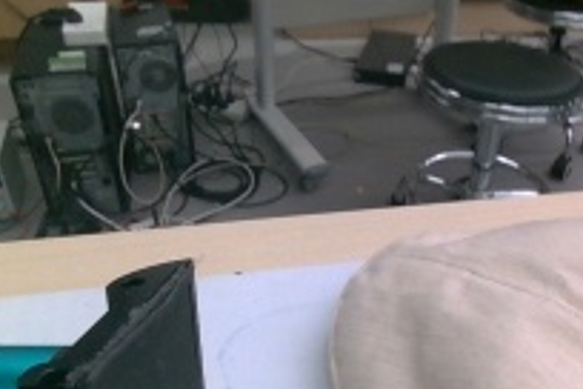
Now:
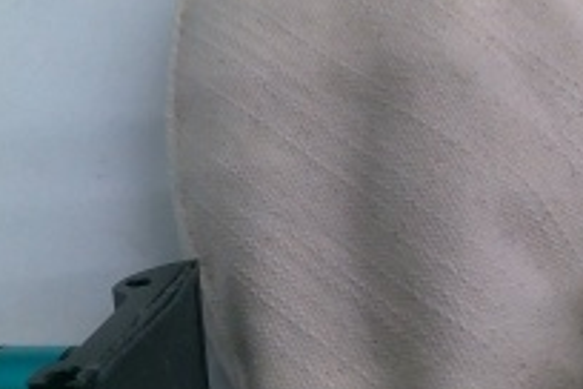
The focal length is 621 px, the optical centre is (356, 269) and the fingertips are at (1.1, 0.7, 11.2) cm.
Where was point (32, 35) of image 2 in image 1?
[260, 349]
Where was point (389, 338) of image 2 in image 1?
out of view
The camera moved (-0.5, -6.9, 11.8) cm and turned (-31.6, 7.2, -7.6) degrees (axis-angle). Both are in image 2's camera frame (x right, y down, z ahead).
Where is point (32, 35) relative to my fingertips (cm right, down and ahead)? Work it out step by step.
Same point in image 1: (260, 349)
Lens distortion: small
Without the rotation = (260, 349) rotated by (31.6, -7.2, 7.6) degrees = (177, -35)
Disparity in x = 177 - 32 = 145 px
Pixels from centre = 177 - 356 = -179 px
Depth = (focal length * move right - pixels from centre * move ahead) / disparity = (621 * (-0.5) - (-179) * 11.8) / 145 = (-310.5 - (-2112.2)) / 145 = 1801.7 / 145 = 12.4 cm
Right of the camera = (x - centre x) * depth / focal length = (32 - 356) * 12.4 / 621 = -6.5 cm
Down from the camera = (y - centre y) * depth / focal length = (35 - 269) * 12.4 / 621 = -4.7 cm
Offset = (right, down, depth) - fingertips = (-6.5, -4.7, 12.4) - (1.1, 0.7, 11.2) = (-7.6, -5.4, 1.2) cm
Between the fingers? no
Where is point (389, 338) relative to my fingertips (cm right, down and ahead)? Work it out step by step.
Same point in image 1: out of view, so can't triangulate
Estimated depth ~ 10.6 cm
Right of the camera = (x - centre x) * depth / focal length = (389 - 356) * 10.6 / 621 = 0.6 cm
Down from the camera = (y - centre y) * depth / focal length = (338 - 269) * 10.6 / 621 = 1.2 cm
Offset = (right, down, depth) - fingertips = (0.6, 1.2, 10.6) - (1.1, 0.7, 11.2) = (-0.5, 0.5, -0.6) cm
Between the fingers? yes
